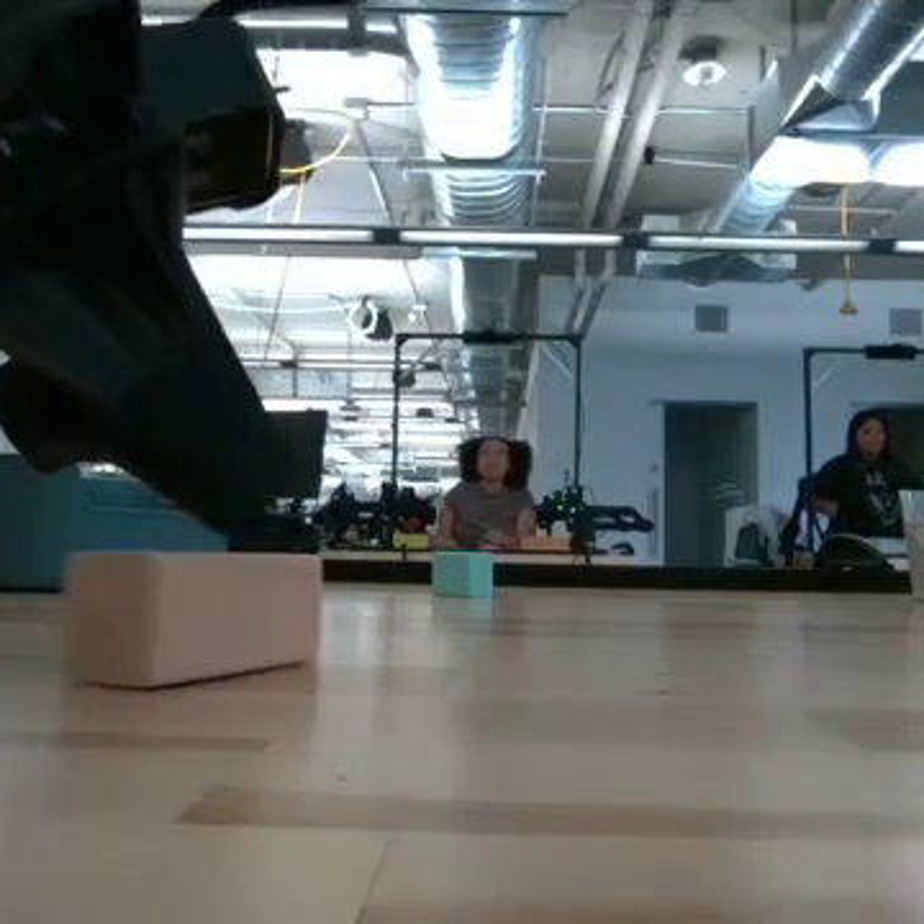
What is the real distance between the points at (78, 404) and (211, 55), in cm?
10.5
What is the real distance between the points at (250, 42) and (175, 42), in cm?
2.0
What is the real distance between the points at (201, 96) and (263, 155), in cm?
3.3
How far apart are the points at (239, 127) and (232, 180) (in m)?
0.025
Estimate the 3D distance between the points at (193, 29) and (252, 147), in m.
0.033
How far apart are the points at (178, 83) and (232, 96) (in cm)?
1.4
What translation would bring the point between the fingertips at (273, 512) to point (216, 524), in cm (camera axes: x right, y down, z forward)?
-2.2, 0.5, 2.4
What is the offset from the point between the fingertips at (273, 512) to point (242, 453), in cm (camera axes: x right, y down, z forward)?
0.2, -1.5, -3.4
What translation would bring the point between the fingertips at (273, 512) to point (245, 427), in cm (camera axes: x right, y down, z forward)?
0.3, -2.0, -3.4
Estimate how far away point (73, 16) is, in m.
0.140
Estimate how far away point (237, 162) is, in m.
0.249
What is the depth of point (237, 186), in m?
0.260
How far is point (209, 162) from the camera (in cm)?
24.4
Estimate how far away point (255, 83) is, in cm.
22.6
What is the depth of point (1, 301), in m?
0.161
